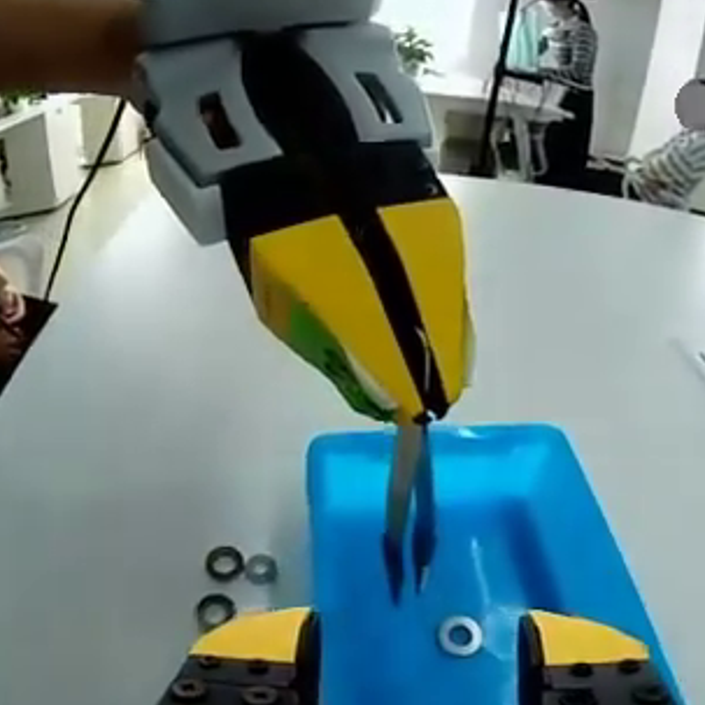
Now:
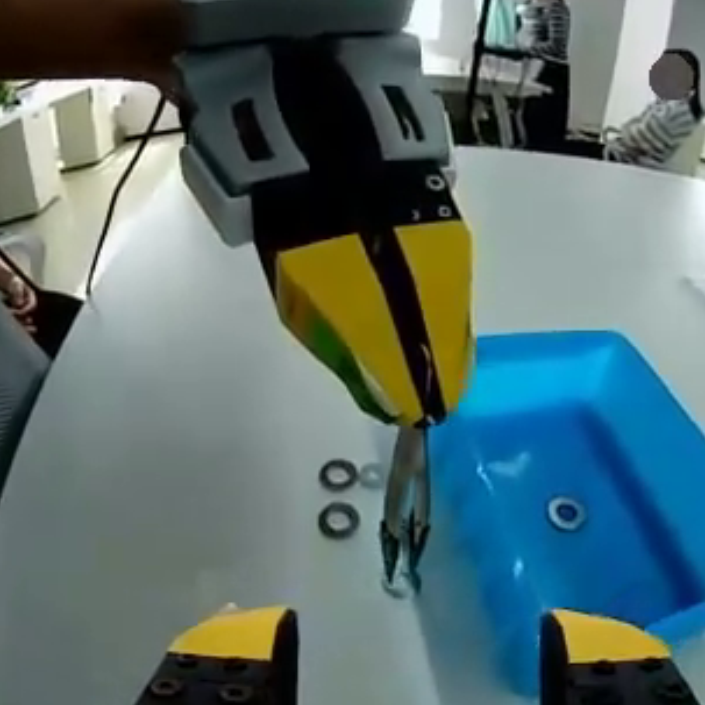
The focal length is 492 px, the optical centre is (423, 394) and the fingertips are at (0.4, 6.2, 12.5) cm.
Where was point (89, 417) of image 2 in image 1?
[42, 441]
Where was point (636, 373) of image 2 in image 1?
[567, 473]
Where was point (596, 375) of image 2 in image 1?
[530, 473]
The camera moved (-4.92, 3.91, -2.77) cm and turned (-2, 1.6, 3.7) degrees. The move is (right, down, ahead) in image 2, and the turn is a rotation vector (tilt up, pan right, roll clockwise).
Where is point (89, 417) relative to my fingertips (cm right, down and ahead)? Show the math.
Same point in image 1: (42, 441)
Lens distortion: too large to triangulate
Estimated depth: about 24.8 cm
Right of the camera: about -20.2 cm
Down from the camera: about 1.4 cm
Offset = (right, down, depth) - fingertips = (-20.2, 1.4, 24.8) - (0.4, 6.2, 12.5) = (-20.6, -4.8, 12.3) cm
Between the fingers? no
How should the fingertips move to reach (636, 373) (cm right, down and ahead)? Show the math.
Same point in image 1: (567, 473)
Lens distortion: large, but it has little effect on this depth
Corrected for the turn = (567, 473) rotated by (2, -1.6, -3.7) degrees = (556, 446)
Disparity in x = 556 - 636 = -80 px
Pixels from centre = 556 - 423 = 133 px
Depth = (focal length * move right - pixels from centre * move ahead) / disparity = (492 * (-4.92) - 133 * (-2.77)) / (-80) = (-2420.64 - (-368.41)) / (-80) = -2052.23 / (-80) = 25.7 cm
Right of the camera: about 11.8 cm
Down from the camera: about -1.2 cm
Offset = (right, down, depth) - fingertips = (11.8, -1.2, 25.7) - (0.4, 6.2, 12.5) = (11.4, -7.4, 13.2) cm
Between the fingers? no
